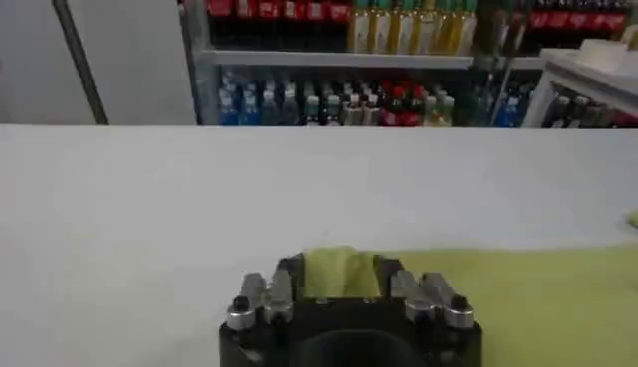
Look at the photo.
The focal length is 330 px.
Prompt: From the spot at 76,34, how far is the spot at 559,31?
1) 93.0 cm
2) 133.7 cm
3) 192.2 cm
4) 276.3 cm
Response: 3

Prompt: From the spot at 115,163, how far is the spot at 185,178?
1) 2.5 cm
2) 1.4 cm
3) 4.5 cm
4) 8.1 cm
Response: 4

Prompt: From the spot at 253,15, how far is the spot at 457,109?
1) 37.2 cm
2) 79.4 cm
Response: 2

